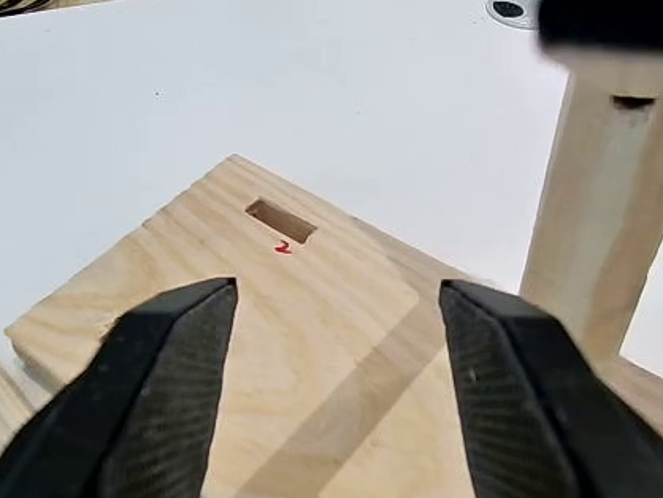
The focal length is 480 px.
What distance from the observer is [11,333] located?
0.643ft

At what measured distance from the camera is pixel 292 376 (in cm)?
18.0

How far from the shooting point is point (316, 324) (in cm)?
19.5

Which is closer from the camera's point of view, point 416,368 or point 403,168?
point 416,368

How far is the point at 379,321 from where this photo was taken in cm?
19.7

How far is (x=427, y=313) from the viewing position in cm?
20.0

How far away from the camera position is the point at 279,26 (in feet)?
1.290

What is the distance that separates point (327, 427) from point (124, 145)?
0.717ft

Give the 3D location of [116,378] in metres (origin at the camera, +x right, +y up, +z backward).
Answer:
(-0.028, -0.017, -0.062)

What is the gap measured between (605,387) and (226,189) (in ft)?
0.683

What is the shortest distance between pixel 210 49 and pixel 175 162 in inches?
4.87

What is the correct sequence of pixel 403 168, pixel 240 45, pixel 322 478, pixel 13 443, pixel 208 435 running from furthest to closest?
pixel 240 45 > pixel 403 168 > pixel 322 478 > pixel 208 435 > pixel 13 443

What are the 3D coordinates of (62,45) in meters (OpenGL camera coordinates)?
(-0.194, 0.146, -0.362)

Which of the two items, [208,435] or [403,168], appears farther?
[403,168]

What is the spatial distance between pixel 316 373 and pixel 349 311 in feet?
0.102

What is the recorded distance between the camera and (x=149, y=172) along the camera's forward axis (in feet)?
0.931

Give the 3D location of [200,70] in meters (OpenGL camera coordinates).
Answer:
(-0.092, 0.125, -0.350)

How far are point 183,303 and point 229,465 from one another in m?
0.103

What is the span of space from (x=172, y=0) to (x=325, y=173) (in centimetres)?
23.7

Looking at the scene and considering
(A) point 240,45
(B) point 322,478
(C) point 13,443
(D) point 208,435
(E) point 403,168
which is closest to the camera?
(C) point 13,443

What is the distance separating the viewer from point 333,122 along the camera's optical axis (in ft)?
1.047

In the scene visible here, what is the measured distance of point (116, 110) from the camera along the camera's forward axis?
0.317 meters

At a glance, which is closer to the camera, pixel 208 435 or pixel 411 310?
pixel 208 435
